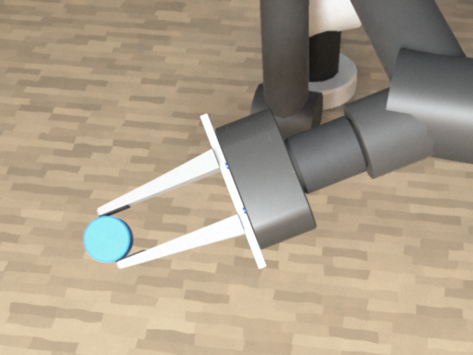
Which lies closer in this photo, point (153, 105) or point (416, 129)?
point (416, 129)

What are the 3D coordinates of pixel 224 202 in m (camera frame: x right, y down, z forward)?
(-0.016, 0.033, 1.272)

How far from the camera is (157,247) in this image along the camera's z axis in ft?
2.233

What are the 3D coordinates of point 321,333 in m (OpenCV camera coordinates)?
(0.097, 0.178, 1.090)

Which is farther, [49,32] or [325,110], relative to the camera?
[49,32]

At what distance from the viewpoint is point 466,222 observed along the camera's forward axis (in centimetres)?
123.8

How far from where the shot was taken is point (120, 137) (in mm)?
1387

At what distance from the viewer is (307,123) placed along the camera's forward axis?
1.215 m

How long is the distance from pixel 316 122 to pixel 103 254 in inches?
24.30

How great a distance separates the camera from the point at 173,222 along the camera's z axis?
1.240 metres

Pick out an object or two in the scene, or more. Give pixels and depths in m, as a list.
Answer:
- cylinder [108, 239]: 0.681 m

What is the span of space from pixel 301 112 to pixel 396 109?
0.554 meters

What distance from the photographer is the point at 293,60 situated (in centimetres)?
115.0

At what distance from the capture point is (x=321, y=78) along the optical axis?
4.700 feet

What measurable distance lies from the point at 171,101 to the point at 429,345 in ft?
1.906

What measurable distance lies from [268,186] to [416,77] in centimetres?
12.7

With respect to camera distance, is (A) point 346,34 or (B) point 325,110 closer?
(B) point 325,110

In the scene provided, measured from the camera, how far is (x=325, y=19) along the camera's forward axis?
1356 millimetres
